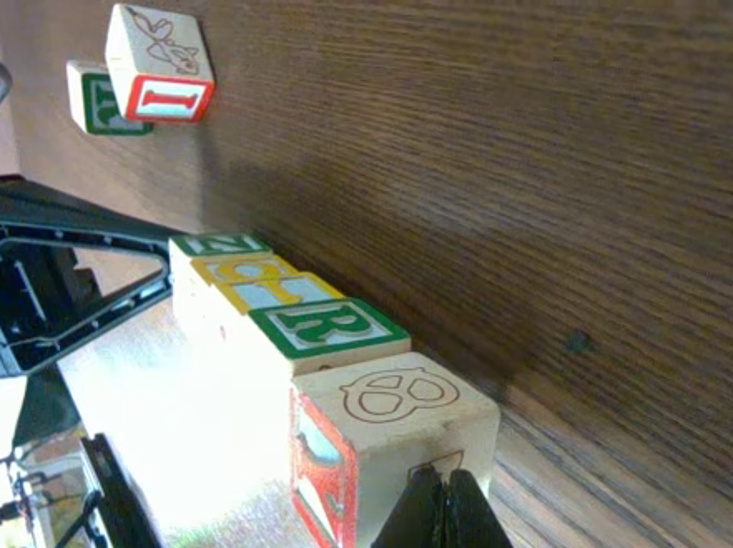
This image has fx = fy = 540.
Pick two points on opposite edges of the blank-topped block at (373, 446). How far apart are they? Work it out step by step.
Physical size ≈ 4.3 cm
Endpoints: (293, 495), (471, 387)
Apparent size = sqrt((471 - 293)^2 + (495 - 387)^2) = 208 px
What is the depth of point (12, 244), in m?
0.189
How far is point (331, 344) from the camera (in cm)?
12.4
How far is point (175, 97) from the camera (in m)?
0.213
